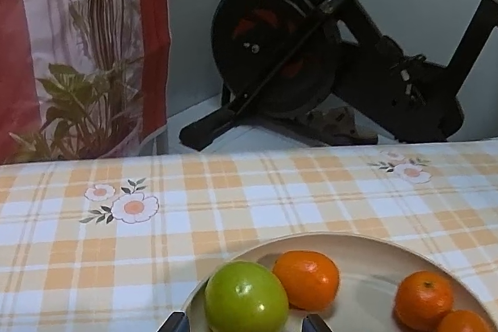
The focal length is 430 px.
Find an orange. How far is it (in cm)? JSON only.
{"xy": [310, 277], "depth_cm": 24.3}
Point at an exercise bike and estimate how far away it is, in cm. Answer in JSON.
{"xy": [281, 54], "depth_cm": 122.2}
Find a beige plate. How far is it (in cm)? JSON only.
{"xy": [373, 267], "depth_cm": 27.7}
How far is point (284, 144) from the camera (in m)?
1.383
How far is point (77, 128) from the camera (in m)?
0.749
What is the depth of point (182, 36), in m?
1.362
